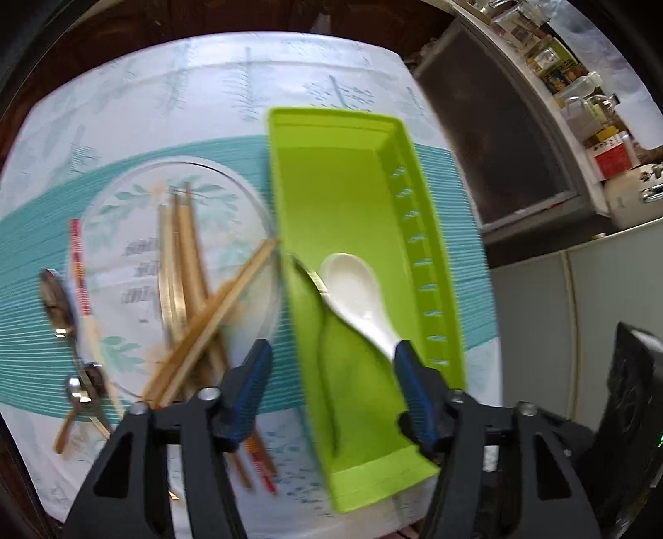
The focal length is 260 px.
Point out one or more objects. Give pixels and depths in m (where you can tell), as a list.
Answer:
- metal spoon (56, 302)
- plate (124, 215): 0.154 m

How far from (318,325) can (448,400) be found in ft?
0.402

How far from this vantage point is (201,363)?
0.155 metres

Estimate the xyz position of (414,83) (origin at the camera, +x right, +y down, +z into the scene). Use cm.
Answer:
(12.2, -28.3, 26.9)

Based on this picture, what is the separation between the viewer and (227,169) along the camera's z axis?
7.20 inches

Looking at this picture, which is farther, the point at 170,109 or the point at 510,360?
the point at 510,360

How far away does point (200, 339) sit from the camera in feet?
0.487

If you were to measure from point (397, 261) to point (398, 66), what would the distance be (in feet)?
1.025

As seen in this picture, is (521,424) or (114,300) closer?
(521,424)

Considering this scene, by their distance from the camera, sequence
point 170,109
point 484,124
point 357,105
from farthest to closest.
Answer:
point 484,124 > point 357,105 > point 170,109

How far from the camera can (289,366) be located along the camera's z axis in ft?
0.582

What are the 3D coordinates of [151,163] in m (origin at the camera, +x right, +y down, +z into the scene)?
(-0.156, -0.103, 0.164)

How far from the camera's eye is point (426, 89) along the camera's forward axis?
0.578 metres

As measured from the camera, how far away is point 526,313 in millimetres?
475

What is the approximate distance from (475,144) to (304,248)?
1.970ft

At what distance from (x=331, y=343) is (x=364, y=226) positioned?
97mm

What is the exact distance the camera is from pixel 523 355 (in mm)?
483

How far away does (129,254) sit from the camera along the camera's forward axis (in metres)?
0.153
